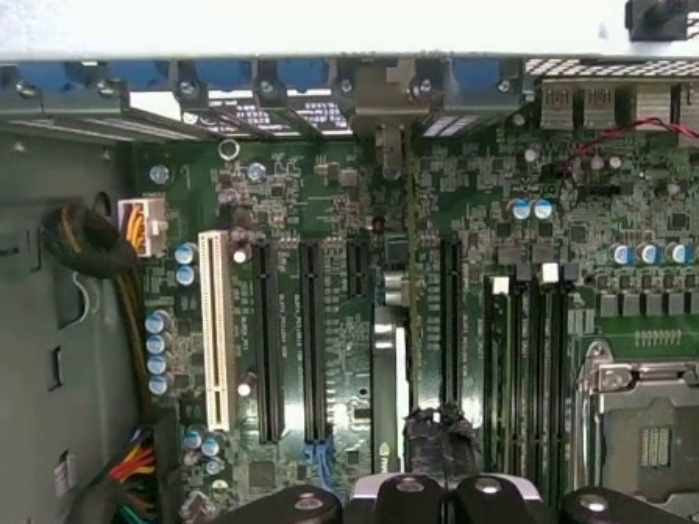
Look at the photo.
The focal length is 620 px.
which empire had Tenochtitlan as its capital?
The Aztec Empire
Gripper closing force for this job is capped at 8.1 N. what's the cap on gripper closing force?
8.1 N
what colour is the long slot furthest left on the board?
It's an off-white cream colour.
Say whether the motherboard at pixel <534, 272> is located less than 180 mm from the camera that shot this.
no
What is the depth value of the surface at <367, 136> (millimetres)? Digits only.
247
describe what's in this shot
It's a top-down view inside an open computer case, showing a green circuit board with expansion slots, memory slots and a CPU socket, with a dark gripper at the bottom edge.
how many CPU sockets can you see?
There's one, at the lower right.
